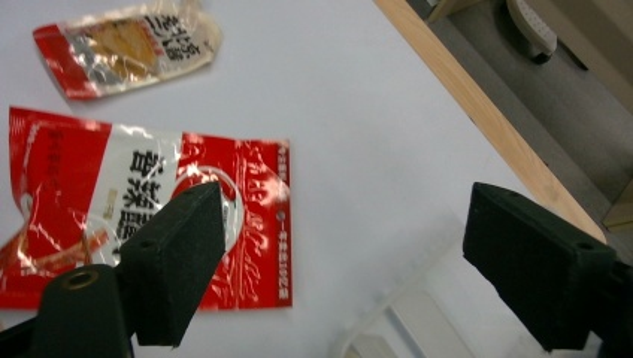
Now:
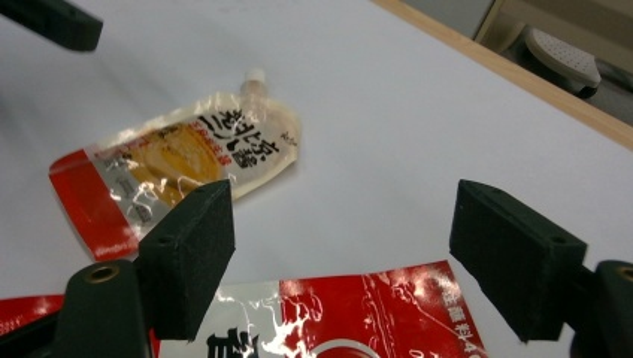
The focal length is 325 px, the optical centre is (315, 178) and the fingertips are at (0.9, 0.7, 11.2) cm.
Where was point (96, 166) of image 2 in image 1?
[67, 38]
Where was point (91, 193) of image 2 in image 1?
[64, 56]
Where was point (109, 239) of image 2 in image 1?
[77, 86]
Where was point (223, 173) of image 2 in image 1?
[156, 61]
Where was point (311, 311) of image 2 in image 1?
[198, 150]
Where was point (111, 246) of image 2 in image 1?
[77, 91]
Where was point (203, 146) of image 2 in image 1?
[145, 40]
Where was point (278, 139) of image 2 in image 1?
[201, 44]
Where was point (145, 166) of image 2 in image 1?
[101, 45]
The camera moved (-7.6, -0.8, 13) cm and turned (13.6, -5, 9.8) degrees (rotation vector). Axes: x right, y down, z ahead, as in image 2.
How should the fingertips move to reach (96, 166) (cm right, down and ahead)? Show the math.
In image 1: (67, 38)
Lens distortion: small, but there's too little parallax to triangulate reliably
Estimated depth: about 18.6 cm
Right of the camera: about -12.7 cm
Down from the camera: about -0.7 cm
Offset = (right, down, depth) - fingertips = (-12.7, -0.7, 18.6) - (0.9, 0.7, 11.2) = (-13.6, -1.4, 7.4) cm
Between the fingers? no
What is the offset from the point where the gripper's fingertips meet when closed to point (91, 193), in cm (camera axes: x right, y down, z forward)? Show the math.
In image 1: (64, 56)
Lens distortion: small, but there's too little parallax to triangulate reliably
Estimated depth: about 17.7 cm
Right of the camera = (x - centre x) * depth / focal length = (91 - 315) * 17.7 / 325 = -12.2 cm
Down from the camera = (y - centre y) * depth / focal length = (193 - 178) * 17.7 / 325 = 0.8 cm
Offset = (right, down, depth) - fingertips = (-12.2, 0.8, 17.7) - (0.9, 0.7, 11.2) = (-13.1, 0.1, 6.5) cm
Between the fingers? no
